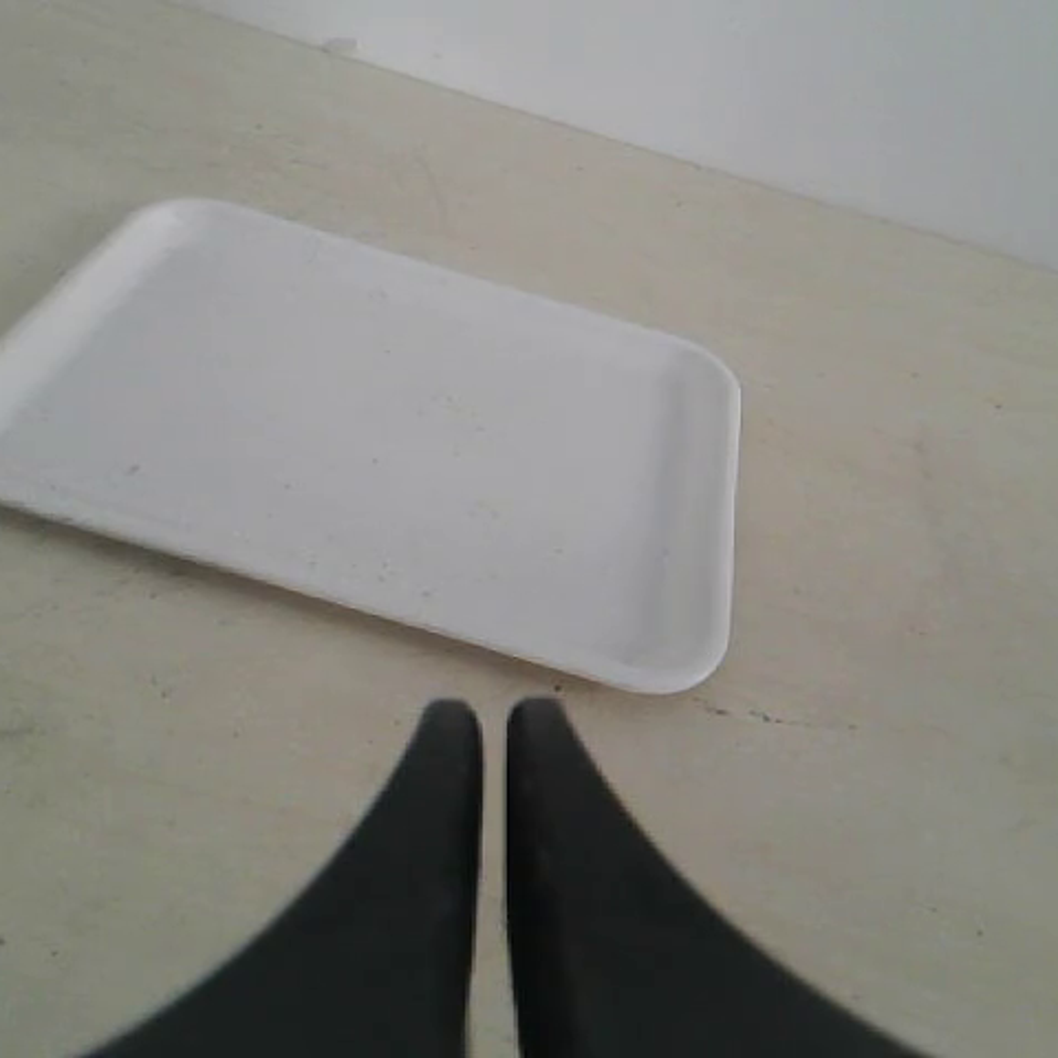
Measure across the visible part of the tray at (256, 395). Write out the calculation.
Physical size ≈ 26.6 cm
Edge pixels: (17, 325), (731, 537)
Size in the image = √((731 − 17)² + (537 − 325)²) = 745 px
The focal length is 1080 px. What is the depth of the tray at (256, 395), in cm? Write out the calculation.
Distance = focal length × physical size / size in the image = 1080 × 26.6 / 745 = 38.6 cm
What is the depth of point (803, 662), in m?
0.355
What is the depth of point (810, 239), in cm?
59.2
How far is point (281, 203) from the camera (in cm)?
50.7
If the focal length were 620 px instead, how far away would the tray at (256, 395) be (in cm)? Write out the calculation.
Distance = focal length × physical size / size in the image = 620 × 26.6 / 745 = 22.1 cm
